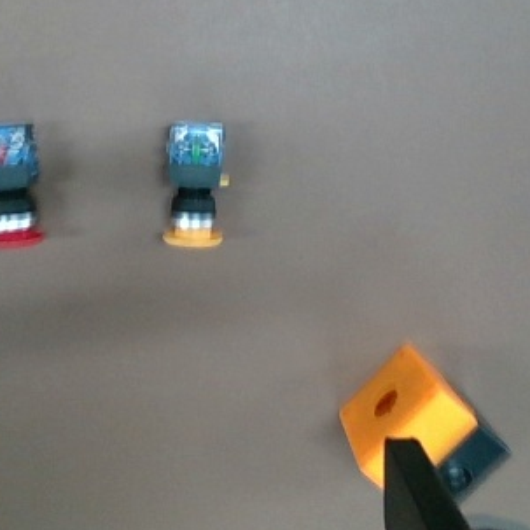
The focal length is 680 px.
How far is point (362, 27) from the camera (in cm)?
43.6
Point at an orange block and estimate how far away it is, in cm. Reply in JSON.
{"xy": [406, 403], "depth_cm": 42.5}
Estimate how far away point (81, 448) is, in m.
0.489
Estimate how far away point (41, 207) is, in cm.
45.4
